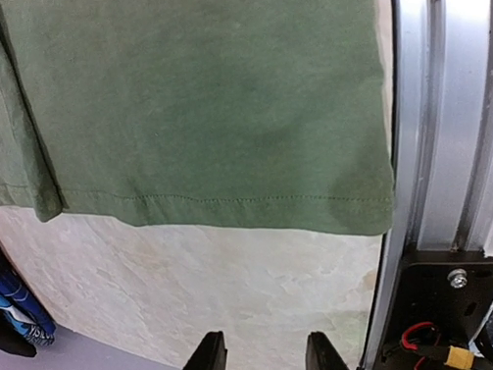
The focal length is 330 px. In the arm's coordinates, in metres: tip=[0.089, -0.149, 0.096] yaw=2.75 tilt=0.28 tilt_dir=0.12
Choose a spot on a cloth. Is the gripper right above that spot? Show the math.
Cloth: at (147, 83)
Going straight down, the gripper lands at: (310, 184)
Gap right in the image ≈ -0.086 m
Gap up in the image ≈ 0.047 m
Image right, in the arm's axes = (cos(yaw), sin(yaw)) = (cos(2.75), sin(2.75)) = (-0.924, 0.382)
Image up, in the arm's axes = (-sin(yaw), cos(yaw)) = (-0.382, -0.924)
Move = gap right × image right + gap up × image up = -0.086 × (-0.924, 0.382) + 0.047 × (-0.382, -0.924) = (0.062, -0.076) m
Target = tip + move = (0.089, -0.149) + (0.062, -0.076) = (0.151, -0.225) m
Length of the move = √(0.062² + (-0.076)²) = 0.098 m
Lined up (within 0.02 m)? 0.098 ≥ 0.02, so no
